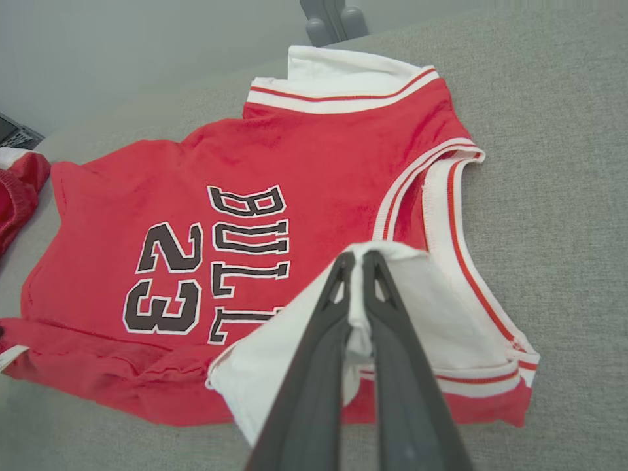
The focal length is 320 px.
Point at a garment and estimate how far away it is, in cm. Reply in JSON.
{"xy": [212, 218], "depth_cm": 26.0}
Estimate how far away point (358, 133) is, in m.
0.25
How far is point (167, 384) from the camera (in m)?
0.21
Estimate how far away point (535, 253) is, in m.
0.18
